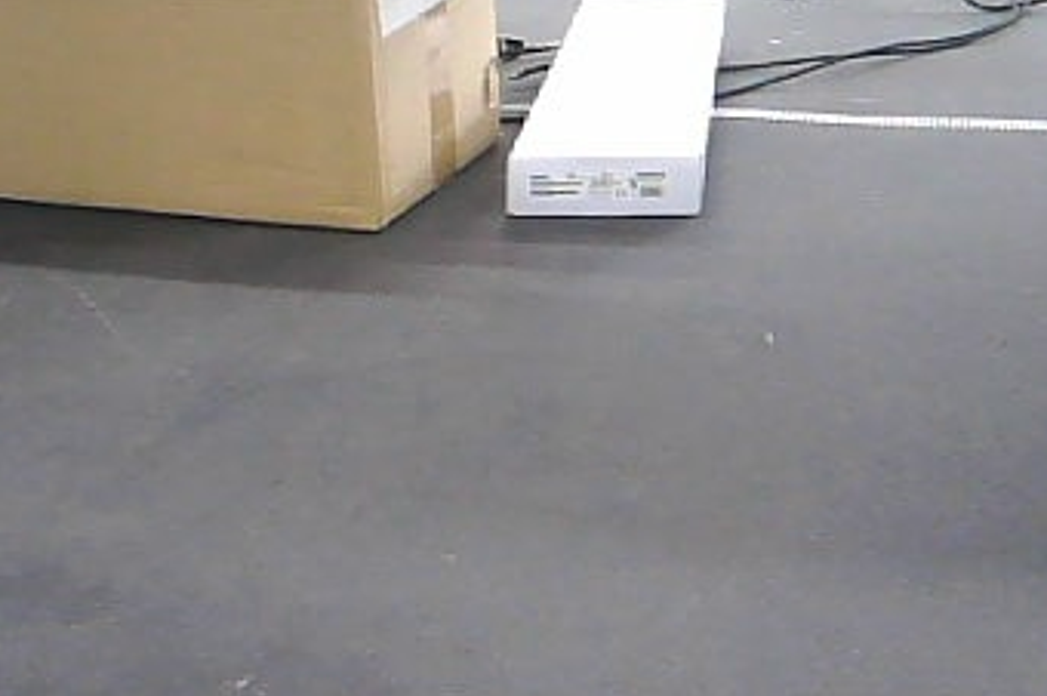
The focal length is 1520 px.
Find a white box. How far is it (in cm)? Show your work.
Pixel: (614, 130)
Endpoints: (534, 103), (712, 103)
Size in pixels = 712 - 534 = 178 px
True size ~ 13.8 cm
Depth = focal length * true size / size in pixels = 1520 * 13.8 / 178 = 117.8 cm
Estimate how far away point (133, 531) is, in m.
0.73
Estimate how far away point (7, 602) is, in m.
0.68
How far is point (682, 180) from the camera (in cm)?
107.8
